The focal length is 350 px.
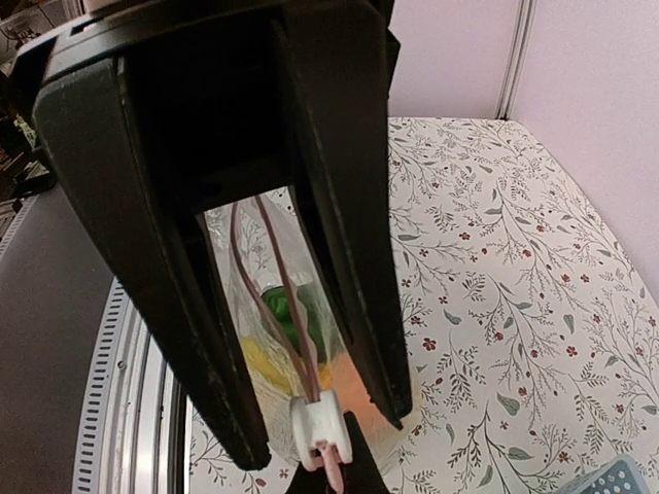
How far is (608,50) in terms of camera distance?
0.441 metres

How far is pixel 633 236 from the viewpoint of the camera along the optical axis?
467mm

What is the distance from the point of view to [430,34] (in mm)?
687

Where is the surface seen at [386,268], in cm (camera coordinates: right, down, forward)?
(1.0, 0.4, 6.1)

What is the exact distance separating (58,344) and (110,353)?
10.4 centimetres

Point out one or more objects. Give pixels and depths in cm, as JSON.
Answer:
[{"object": "pink zipper", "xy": [327, 458], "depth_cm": 6.8}]

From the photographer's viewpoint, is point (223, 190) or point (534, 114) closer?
point (223, 190)

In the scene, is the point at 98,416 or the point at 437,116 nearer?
the point at 98,416

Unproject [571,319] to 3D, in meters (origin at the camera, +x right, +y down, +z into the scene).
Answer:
(0.336, 0.105, 0.402)

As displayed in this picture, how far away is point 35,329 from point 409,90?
91.5cm

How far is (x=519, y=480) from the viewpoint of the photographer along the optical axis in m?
0.274

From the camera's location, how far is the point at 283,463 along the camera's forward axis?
1.001ft

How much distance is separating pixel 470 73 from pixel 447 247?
0.542 m

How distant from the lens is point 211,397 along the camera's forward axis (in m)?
0.062

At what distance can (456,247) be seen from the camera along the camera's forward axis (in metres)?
0.498

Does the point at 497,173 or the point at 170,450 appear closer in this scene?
the point at 170,450

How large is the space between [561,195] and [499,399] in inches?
17.82

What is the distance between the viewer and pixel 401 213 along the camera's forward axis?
0.549 metres
